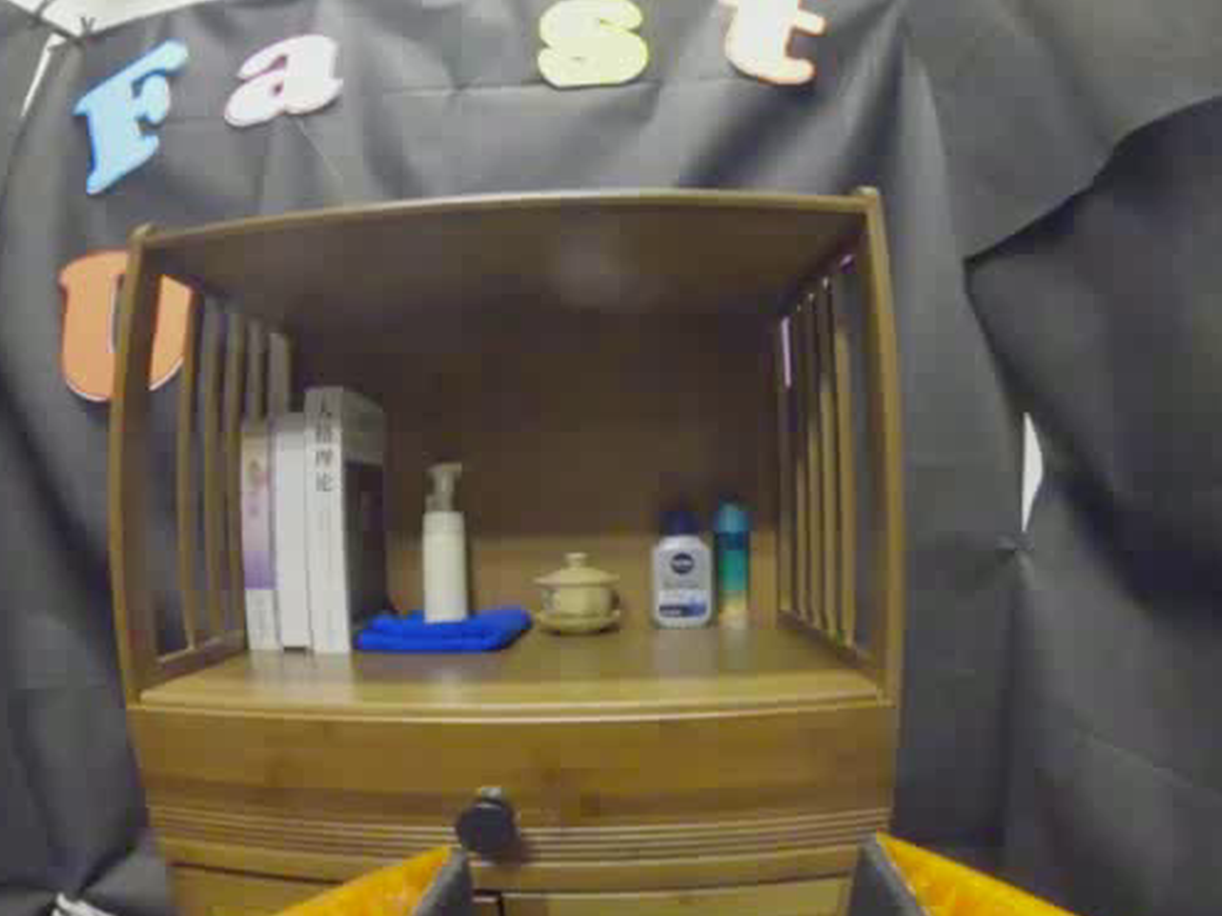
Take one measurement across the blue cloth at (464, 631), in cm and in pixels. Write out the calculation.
True span ~ 16.2 cm
Opposite edges: (356, 638), (526, 627)
Span in pixels = sqrt((526 - 356)**2 + (638 - 627)**2) = 170 px
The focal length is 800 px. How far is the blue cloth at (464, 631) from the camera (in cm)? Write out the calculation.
Distance = focal length * true span / span in pixels = 800 * 16.2 / 170 = 76.2 cm
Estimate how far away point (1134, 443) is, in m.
0.83
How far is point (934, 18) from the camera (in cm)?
104.0
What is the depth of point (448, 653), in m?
0.70
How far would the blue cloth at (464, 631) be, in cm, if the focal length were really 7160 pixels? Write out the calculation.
Distance = focal length * true span / span in pixels = 7160 * 16.2 / 170 = 682.3 cm
